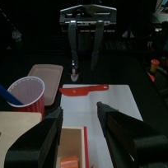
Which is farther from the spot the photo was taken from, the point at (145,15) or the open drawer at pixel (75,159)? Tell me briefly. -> Farther: the point at (145,15)
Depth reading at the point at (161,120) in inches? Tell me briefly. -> Roughly 16.8 in from the viewpoint.
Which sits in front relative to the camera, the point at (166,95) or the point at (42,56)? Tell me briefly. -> the point at (42,56)
